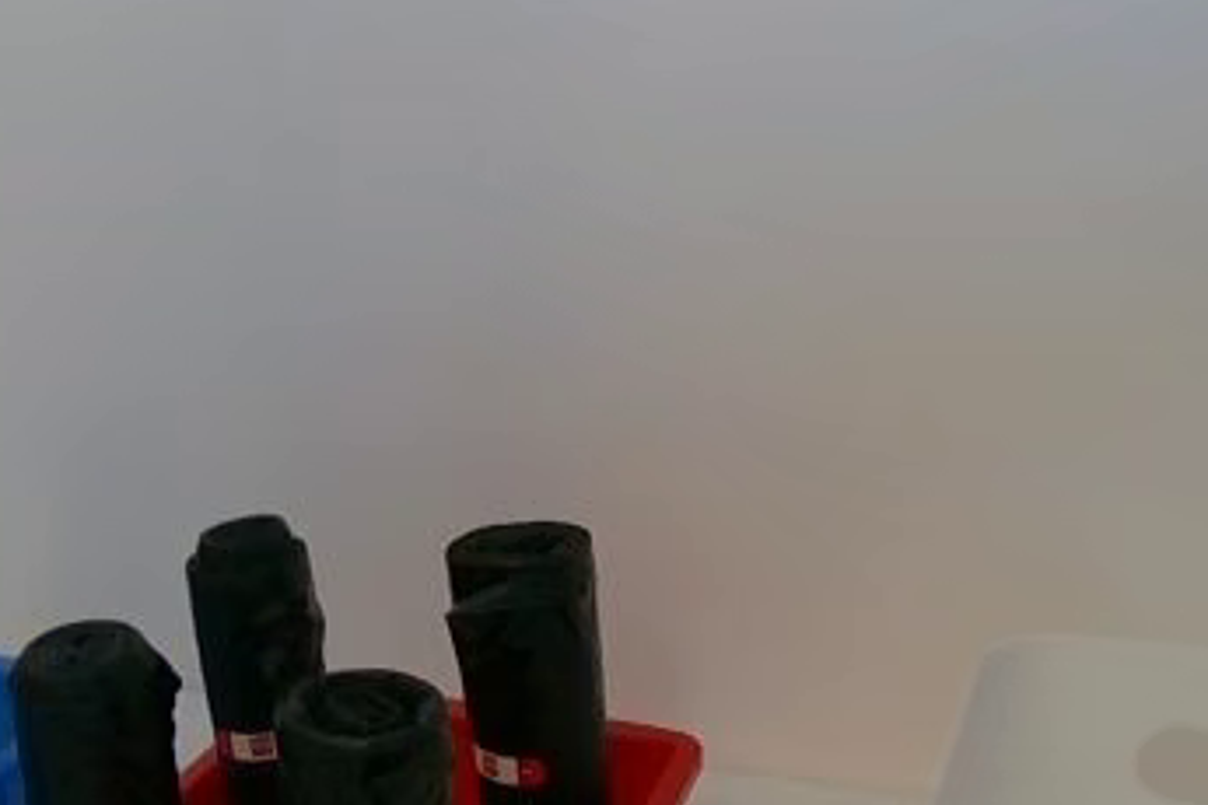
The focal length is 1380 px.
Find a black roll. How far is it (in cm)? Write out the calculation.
Position in the image: (523, 579)
Opposite edges: (477, 753), (603, 743)
Span in pixels = sqrt((603 - 477)**2 + (753 - 743)**2) = 126 px
Real span ~ 4.1 cm
Distance from the camera = focal length * real span / span in pixels = 1380 * 4.1 / 126 = 44.9 cm
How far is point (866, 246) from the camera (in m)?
0.52
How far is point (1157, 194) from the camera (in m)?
0.48
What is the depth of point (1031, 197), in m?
0.50
